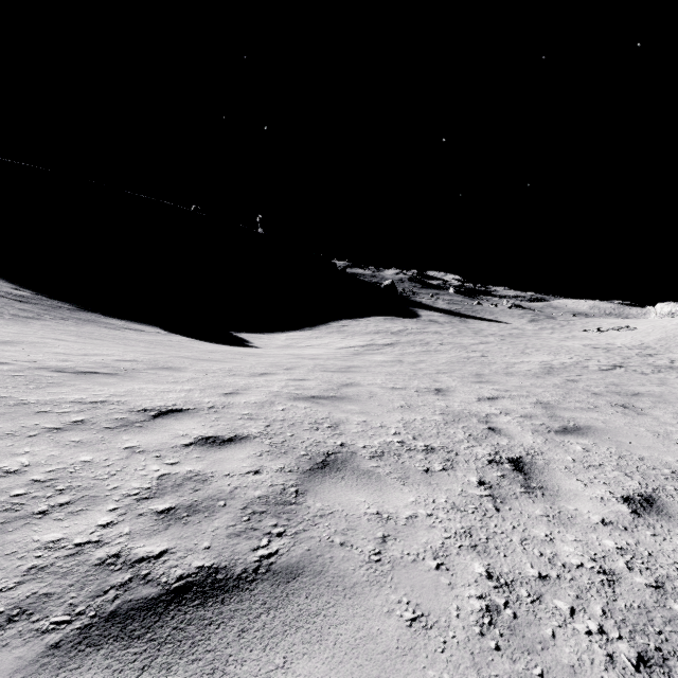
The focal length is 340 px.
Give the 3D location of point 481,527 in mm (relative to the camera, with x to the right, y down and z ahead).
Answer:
(1051, 1387, 2500)

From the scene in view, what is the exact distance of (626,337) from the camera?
111 feet

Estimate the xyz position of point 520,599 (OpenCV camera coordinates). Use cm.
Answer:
(100, 142, 186)

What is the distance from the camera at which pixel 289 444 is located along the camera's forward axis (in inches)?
142

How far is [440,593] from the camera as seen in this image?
1.82 metres

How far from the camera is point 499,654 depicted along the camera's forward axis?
60.0 inches

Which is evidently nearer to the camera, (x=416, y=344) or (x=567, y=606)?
(x=567, y=606)

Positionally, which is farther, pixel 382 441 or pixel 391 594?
pixel 382 441

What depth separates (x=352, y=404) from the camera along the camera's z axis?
5617 mm

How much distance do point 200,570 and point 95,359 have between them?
24.4ft

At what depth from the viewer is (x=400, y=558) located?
2.05 meters

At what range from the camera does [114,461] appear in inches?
110

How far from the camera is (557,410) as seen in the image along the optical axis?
6727 millimetres

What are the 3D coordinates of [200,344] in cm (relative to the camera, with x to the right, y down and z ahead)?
(-744, 31, 1823)

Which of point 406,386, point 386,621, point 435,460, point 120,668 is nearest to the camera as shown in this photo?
point 120,668

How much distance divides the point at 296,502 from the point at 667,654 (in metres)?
2.13

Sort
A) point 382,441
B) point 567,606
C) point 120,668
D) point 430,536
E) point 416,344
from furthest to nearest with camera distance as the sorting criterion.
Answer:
point 416,344, point 382,441, point 430,536, point 567,606, point 120,668

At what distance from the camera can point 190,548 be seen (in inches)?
75.9

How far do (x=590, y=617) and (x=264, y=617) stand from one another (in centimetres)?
171

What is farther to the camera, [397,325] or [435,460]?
[397,325]

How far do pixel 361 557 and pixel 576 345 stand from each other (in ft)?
98.9

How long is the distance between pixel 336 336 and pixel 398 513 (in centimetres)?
2836

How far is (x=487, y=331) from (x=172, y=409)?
42.3 m
